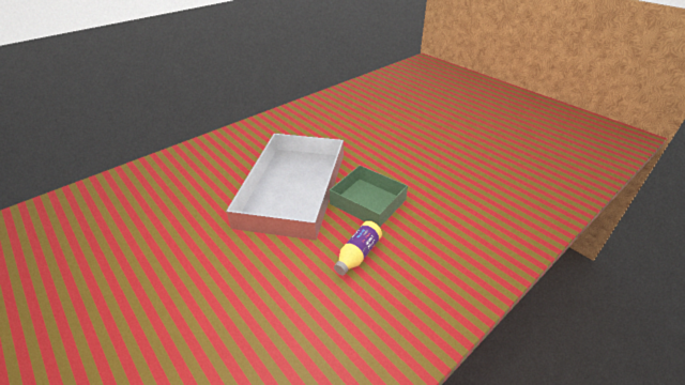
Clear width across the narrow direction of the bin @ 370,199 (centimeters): 13.7
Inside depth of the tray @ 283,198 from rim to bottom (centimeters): 5.8
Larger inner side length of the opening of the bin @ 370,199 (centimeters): 15.6
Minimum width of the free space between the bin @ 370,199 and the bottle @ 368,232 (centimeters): 3.6
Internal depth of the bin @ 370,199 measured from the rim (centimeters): 4.9
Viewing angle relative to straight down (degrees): 50
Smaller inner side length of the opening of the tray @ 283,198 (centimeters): 21.7
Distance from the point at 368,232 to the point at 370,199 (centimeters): 18.5
